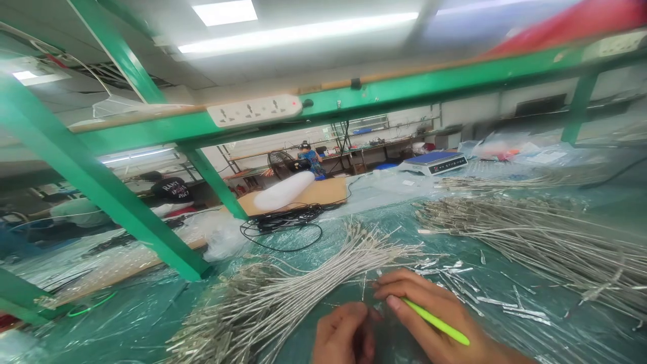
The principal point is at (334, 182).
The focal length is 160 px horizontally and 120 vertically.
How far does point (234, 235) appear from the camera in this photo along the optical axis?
0.60m

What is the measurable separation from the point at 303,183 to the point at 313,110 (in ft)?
2.56

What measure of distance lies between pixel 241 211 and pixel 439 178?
3.370ft

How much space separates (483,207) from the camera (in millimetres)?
467

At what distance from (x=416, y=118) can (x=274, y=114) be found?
4.21 meters

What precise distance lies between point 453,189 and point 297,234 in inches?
27.68

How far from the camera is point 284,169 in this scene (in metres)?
1.39

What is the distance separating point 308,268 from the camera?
0.42 m

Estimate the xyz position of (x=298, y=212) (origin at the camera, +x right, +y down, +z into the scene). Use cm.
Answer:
(-17.1, 19.0, 74.7)

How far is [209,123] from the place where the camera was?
1.080 ft

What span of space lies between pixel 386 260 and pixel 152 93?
95.4cm

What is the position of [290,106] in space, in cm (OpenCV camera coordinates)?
(-8.9, -20.1, 31.8)

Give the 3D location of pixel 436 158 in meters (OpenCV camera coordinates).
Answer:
(0.628, -0.192, 0.970)

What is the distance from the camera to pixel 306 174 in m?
1.20

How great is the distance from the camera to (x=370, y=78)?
340 millimetres

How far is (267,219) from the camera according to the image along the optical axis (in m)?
0.73

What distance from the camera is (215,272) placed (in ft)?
1.54
